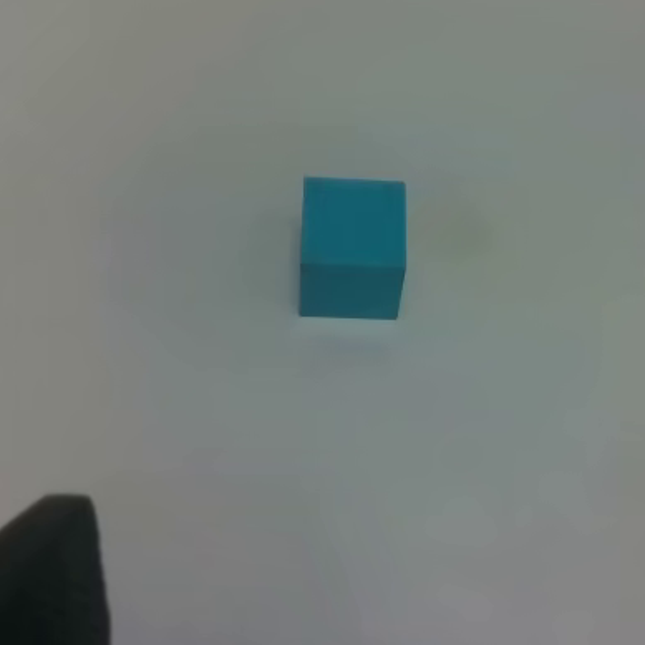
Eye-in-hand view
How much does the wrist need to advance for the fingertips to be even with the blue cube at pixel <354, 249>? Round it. 24 cm.
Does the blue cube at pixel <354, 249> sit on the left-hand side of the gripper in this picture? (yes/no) Yes.
